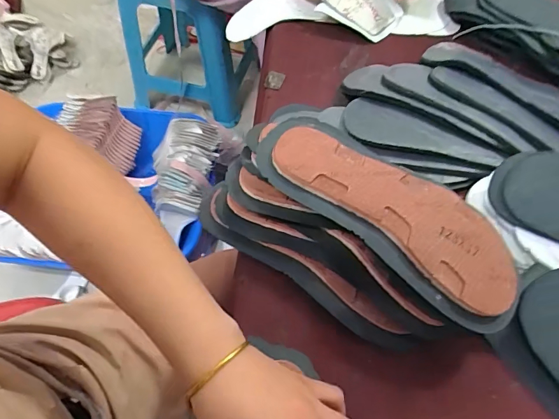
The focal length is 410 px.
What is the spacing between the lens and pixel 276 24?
0.592m

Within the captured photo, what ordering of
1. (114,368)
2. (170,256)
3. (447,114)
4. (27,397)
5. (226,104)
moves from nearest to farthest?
(170,256)
(27,397)
(114,368)
(447,114)
(226,104)

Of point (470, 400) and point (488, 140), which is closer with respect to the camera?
point (470, 400)

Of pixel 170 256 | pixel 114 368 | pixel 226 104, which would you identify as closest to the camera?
pixel 170 256

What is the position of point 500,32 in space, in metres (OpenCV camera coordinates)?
(0.298, -0.239, 0.547)

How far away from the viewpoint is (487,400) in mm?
336

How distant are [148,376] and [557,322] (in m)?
0.395

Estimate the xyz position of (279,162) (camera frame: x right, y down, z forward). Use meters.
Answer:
(0.000, -0.042, 0.359)

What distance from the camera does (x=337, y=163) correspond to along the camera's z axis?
1.200 feet

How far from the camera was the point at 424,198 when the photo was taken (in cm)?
34.7

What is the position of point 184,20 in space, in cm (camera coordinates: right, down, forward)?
(-33.7, -67.0, 143.5)

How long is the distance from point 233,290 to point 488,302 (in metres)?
0.222

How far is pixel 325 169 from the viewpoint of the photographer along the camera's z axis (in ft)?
1.185

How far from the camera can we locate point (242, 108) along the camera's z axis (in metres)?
1.409

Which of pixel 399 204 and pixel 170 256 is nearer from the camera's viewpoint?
pixel 170 256

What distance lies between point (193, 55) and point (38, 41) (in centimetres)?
54.2

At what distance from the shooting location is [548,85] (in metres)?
0.525

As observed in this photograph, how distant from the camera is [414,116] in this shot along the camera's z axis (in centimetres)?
45.8

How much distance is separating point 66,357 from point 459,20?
65.4 cm

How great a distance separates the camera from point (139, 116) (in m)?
1.211

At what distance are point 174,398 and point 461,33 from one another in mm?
611

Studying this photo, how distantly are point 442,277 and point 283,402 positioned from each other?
0.152 meters

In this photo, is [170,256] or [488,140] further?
[488,140]
